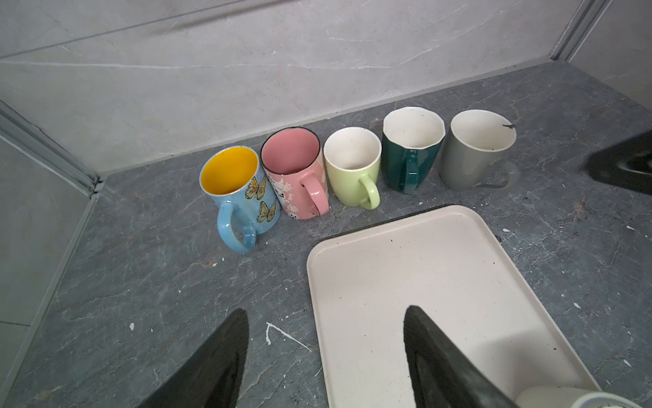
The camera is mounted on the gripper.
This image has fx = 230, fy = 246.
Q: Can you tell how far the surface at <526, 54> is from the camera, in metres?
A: Approximately 0.566 m
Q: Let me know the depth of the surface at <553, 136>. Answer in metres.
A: Approximately 0.424 m
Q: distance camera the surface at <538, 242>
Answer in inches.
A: Approximately 12.7 in
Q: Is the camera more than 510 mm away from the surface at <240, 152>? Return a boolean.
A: False
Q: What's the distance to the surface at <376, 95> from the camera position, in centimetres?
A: Approximately 56.2 cm
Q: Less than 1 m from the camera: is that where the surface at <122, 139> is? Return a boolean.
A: True
